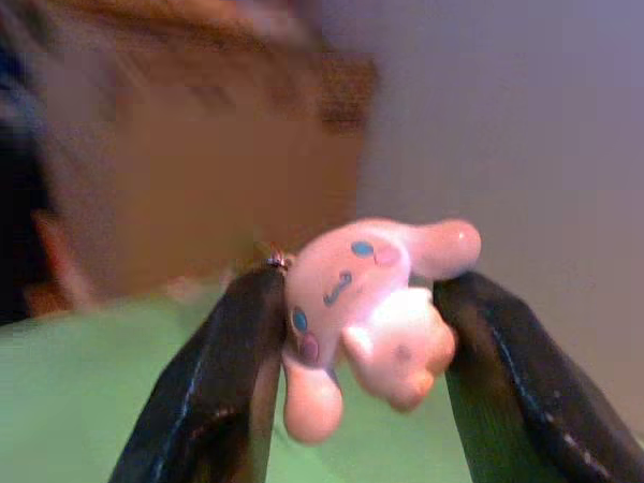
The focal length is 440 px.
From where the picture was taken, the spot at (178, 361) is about 68 millimeters away.
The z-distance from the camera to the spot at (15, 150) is 786 millimeters.
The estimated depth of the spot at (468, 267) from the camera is 87 millimeters.
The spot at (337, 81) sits 495 millimeters from the camera.
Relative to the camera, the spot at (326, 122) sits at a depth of 512 millimeters.
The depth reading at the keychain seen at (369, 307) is 82 millimeters.
